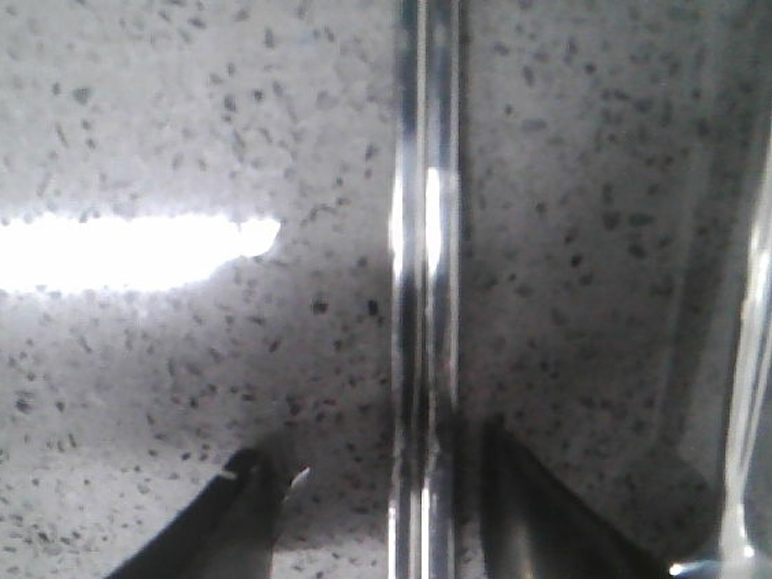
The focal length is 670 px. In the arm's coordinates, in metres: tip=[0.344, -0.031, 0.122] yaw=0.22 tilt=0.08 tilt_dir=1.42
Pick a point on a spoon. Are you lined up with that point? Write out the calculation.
Spoon: pixel (764, 344)
Going straight down, the gripper lands at: (384, 468)
Gap right in the image ≈ 0.068 m
Gap up in the image ≈ 0.022 m
Image right, in the arm's axes = (cos(yaw), sin(yaw)) = (cos(0.22), sin(0.22)) = (0.976, 0.218)
Image up, in the arm's axes = (-sin(yaw), cos(yaw)) = (-0.218, 0.976)
Move = gap right × image right + gap up × image up = 0.068 × (0.976, 0.218) + 0.022 × (-0.218, 0.976) = (0.062, 0.036) m
New position = tip + move = (0.344, -0.031) + (0.062, 0.036) = (0.406, 0.005) m
Distance to move = √(0.062² + 0.036²) = 0.072 m
Lined up (within 0.02 m)? 0.072 ≥ 0.02, so no
